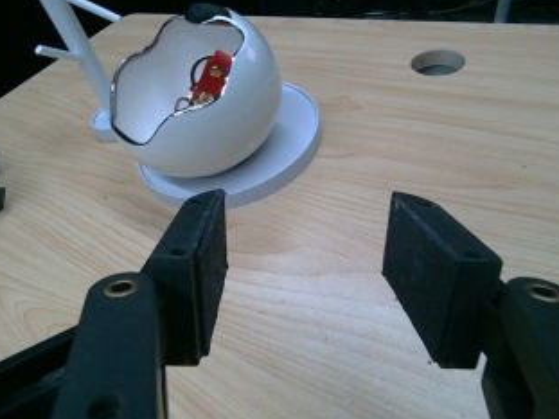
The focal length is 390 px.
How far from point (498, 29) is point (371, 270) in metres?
0.32

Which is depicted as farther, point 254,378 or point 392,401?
point 254,378

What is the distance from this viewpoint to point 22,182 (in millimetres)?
392

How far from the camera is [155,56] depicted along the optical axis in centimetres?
32.9

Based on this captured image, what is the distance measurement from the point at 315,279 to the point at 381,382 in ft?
0.23

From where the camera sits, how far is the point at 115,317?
0.06 metres

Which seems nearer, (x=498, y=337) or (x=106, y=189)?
(x=498, y=337)

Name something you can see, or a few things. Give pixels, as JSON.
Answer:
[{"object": "white egg-shaped shell", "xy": [193, 101]}]

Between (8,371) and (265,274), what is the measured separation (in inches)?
7.87

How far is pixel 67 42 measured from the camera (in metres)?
0.35

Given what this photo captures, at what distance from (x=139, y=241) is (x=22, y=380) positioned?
248 millimetres

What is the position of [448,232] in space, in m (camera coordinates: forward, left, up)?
(0.082, -0.035, -0.005)

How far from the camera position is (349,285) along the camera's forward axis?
0.24 meters

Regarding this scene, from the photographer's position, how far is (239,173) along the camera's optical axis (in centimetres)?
30.9

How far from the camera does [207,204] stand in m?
0.10

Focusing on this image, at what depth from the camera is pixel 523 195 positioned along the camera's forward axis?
0.26 metres

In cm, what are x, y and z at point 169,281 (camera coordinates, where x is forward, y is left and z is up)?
(7.4, 2.1, -1.4)

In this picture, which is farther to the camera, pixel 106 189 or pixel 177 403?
pixel 106 189
